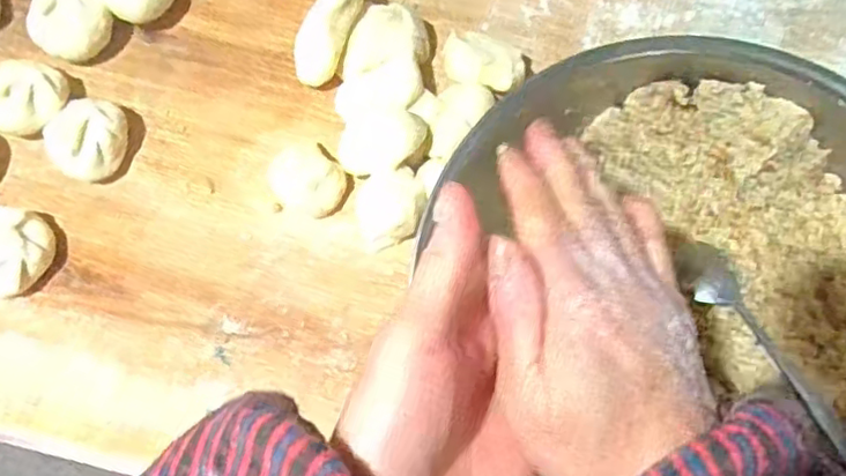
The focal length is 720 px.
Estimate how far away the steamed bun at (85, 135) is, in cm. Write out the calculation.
Endpoints: (43, 140), (128, 140)
True span ≈ 5.4 cm
Span in pixels = 128 − 43 = 85 px
Depth = focal length × true span ÷ span in pixels = 720 × 5.4 ÷ 85 = 45.7 cm
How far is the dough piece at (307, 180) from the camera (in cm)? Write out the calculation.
Endpoints: (267, 180), (347, 180)
True span ≈ 5.0 cm
Span in pixels = 347 − 267 = 80 px
Depth = focal length × true span ÷ span in pixels = 720 × 5.0 ÷ 80 = 45.0 cm
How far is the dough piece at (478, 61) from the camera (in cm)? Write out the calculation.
Endpoints: (442, 51), (526, 72)
True span ≈ 5.6 cm
Span in pixels = √((526 − 442)² + (72 − 51)²) = 87 px
Depth = focal length × true span ÷ span in pixels = 720 × 5.6 ÷ 87 = 46.3 cm
